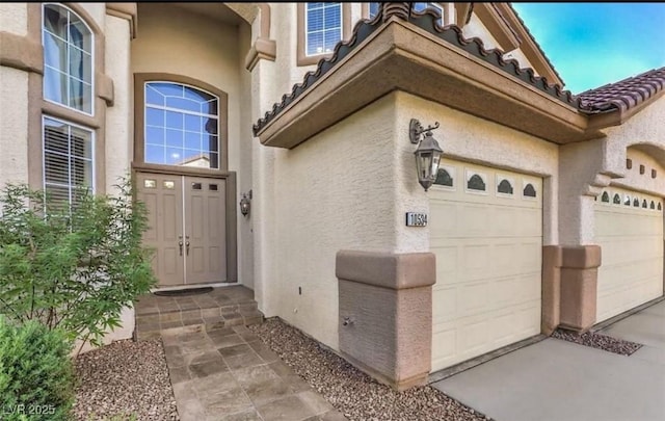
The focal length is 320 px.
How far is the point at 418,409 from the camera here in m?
3.10

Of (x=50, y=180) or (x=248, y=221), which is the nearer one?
(x=50, y=180)

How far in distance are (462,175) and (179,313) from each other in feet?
16.0

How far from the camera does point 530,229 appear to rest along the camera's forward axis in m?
5.03

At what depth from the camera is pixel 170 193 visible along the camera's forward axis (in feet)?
23.5

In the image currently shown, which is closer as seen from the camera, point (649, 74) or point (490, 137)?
point (490, 137)

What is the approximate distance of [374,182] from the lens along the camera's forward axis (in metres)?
3.66

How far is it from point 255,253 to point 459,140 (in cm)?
412

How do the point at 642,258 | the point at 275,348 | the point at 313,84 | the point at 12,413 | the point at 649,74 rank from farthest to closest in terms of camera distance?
the point at 642,258 > the point at 649,74 > the point at 275,348 > the point at 313,84 > the point at 12,413

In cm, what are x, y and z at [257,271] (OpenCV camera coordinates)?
(-140, 114, 605)

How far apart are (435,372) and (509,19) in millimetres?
7970

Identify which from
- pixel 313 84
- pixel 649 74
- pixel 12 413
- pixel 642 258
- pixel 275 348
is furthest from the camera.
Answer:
pixel 642 258

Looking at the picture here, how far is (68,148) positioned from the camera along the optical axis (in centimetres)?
441

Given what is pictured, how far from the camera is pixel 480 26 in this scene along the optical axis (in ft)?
24.5

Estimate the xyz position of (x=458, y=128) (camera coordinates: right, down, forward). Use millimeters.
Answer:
(1508, -980, 3881)

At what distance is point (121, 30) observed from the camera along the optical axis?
5062 mm

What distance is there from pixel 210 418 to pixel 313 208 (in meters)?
2.87

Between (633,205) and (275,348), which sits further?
(633,205)

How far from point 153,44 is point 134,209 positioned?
15.9 ft

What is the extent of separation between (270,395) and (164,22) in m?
7.75

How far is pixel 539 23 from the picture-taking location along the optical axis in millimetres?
2594

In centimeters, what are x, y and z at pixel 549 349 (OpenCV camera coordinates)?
(303, 195, 455)

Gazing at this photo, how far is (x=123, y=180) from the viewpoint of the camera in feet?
15.7
